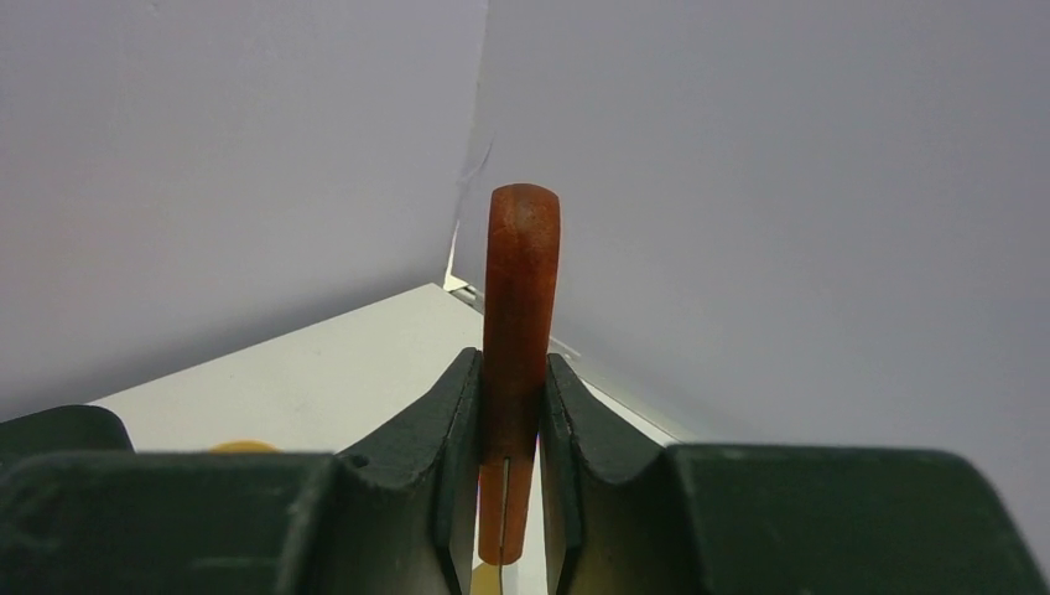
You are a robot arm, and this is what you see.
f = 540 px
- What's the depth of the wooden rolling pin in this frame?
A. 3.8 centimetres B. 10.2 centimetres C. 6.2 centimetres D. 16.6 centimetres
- B.
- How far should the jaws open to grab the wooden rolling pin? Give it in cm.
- 1.3 centimetres
